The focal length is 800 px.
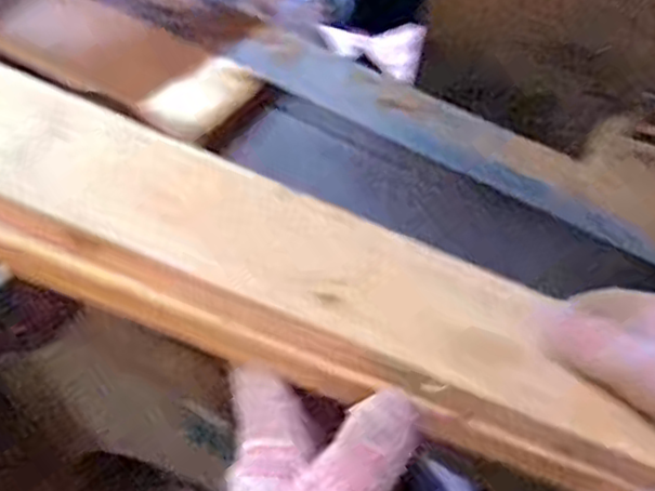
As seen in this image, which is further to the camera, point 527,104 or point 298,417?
point 527,104

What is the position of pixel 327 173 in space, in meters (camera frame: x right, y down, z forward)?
(-0.001, -0.054, 0.612)

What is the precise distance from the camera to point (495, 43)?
2.106 ft

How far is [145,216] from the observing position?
1.186ft

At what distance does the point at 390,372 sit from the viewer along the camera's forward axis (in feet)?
1.18

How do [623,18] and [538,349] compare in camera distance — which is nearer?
[538,349]

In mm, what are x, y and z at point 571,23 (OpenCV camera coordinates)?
(181, -165, 609)

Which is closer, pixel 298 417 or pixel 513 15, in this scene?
pixel 298 417

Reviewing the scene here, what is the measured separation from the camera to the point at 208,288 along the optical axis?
35.6 cm

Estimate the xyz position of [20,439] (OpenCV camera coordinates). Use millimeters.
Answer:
(-499, 315, 1270)

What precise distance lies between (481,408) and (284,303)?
10.1 cm

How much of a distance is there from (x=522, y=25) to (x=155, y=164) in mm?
358

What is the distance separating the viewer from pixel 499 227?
0.57 metres

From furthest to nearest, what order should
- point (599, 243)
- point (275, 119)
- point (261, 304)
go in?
point (275, 119), point (599, 243), point (261, 304)

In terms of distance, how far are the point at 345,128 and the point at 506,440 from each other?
0.984 feet

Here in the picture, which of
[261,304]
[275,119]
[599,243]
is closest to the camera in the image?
[261,304]

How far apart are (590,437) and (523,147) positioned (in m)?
0.27

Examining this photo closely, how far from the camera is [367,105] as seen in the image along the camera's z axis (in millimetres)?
602

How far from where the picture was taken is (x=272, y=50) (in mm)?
624

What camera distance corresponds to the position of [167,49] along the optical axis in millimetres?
598

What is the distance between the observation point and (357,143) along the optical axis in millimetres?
600

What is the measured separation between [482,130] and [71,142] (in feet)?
1.08

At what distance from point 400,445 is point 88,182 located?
7.09 inches
